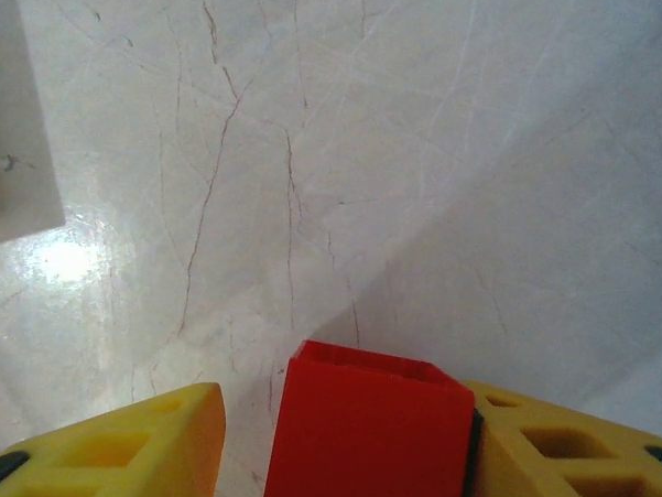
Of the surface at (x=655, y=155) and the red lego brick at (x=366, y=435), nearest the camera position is the red lego brick at (x=366, y=435).
